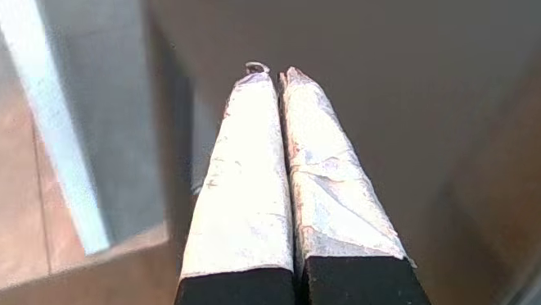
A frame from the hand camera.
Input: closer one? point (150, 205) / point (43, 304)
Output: point (43, 304)
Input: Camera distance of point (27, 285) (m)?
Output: ~0.831 m
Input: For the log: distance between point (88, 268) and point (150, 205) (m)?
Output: ~0.155 m
